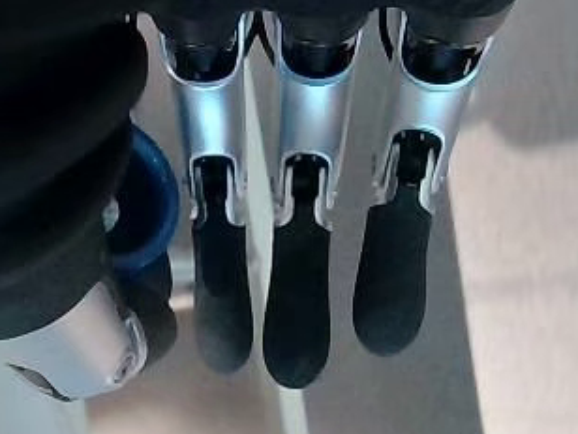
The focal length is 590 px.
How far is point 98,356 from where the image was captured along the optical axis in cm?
9.4

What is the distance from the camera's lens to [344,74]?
14.3 centimetres

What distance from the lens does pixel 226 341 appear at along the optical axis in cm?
13.5

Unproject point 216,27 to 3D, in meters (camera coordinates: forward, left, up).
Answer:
(0.117, 0.014, 0.034)

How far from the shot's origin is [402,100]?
140 mm

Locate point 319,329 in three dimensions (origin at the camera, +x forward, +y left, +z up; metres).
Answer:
(0.142, -0.008, -0.027)

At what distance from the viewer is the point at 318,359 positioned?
0.14m

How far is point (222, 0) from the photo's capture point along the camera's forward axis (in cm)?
9.5

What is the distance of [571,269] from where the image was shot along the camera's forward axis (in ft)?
1.82

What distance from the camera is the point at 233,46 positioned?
0.13 meters

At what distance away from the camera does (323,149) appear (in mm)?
149

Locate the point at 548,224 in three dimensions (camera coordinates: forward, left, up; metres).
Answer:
(0.570, -0.234, -0.010)
